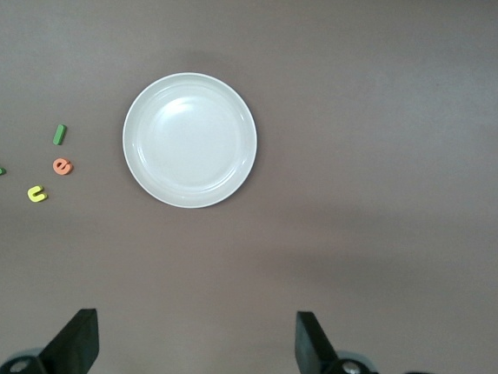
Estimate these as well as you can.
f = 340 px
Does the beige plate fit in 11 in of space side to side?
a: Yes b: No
a
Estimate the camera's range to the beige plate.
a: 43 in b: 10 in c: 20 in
c
